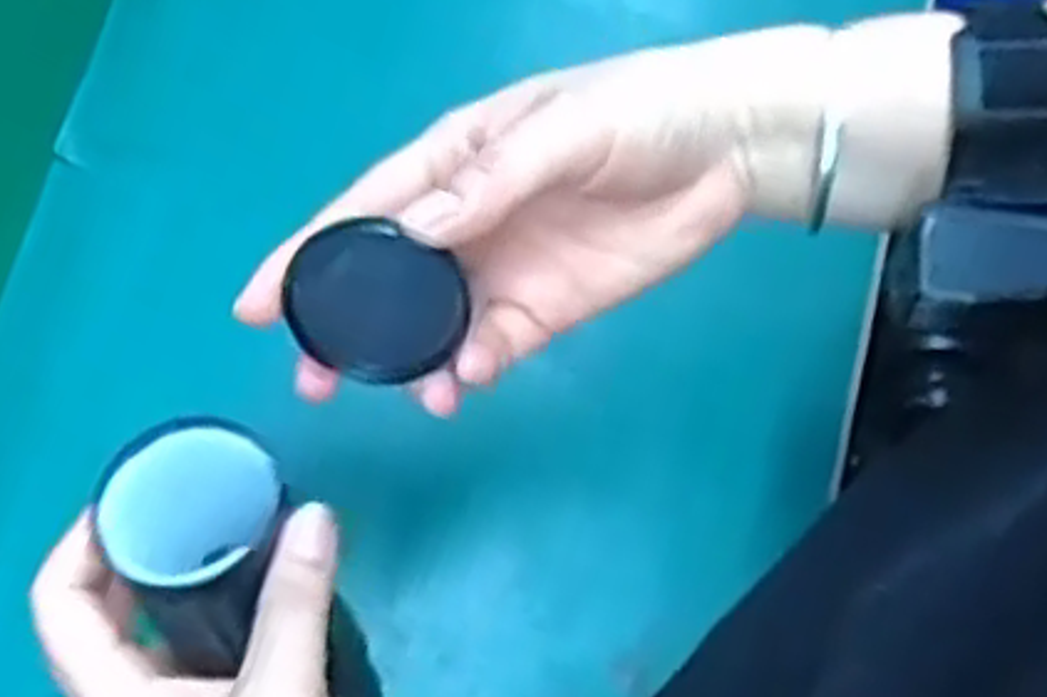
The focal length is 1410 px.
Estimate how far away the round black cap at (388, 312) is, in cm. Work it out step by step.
Endpoints: (281, 304), (471, 304)
Real size ≈ 5.1 cm
Apparent size = 471 − 281 = 190 px
Depth = focal length × real size ÷ apparent size = 1410 × 5.1 ÷ 190 = 37.8 cm
